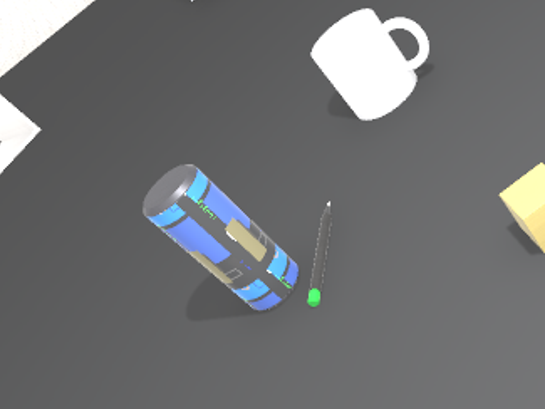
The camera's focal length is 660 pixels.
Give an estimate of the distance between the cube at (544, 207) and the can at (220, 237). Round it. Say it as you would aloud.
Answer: ten inches
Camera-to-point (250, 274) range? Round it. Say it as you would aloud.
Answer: twenty-two inches
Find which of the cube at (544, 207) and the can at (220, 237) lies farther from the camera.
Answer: the can
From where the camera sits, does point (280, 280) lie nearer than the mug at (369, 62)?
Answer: yes
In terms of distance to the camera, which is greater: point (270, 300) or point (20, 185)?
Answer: point (20, 185)
